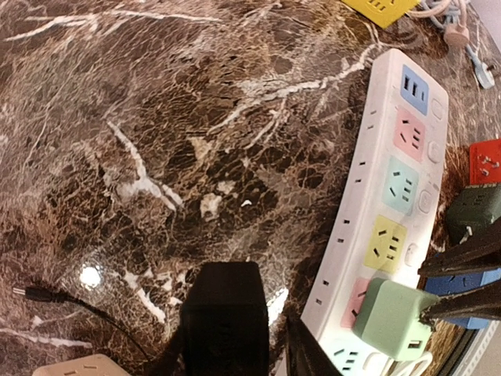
Query: Estimate the distance between the camera and the yellow plug seen at (383, 12).
A) 7.3 cm
B) 30.1 cm
C) 11.7 cm
D) 18.8 cm
Result: D
Query: Find how much the mint-green block plug seen at (388, 325) is above or below the end effector axis, per the wrist camera.
A) down by 3.1 cm
B) up by 3.1 cm
Result: A
Query: If the end effector should aim straight at the long white plastic power strip seen at (383, 226), what in-plane move is needed?
A) left by 8.8 cm; up by 0.1 cm
B) right by 8.8 cm; up by 0.1 cm
Result: B
Query: Teleop question: on the wrist feed, do I drive up or down to aim at the yellow plug seen at (383, 12)?
A) up
B) down
Result: A
Query: How far forward must the end effector still travel before its fingertips come level with the mint-green block plug seen at (388, 325)?
Result: 1.8 cm
Query: What is the projected distance from the fingertips to the long white plastic power strip seen at (383, 226) along the approach direction?
A) 7.2 cm
B) 2.4 cm
C) 4.1 cm
Result: A
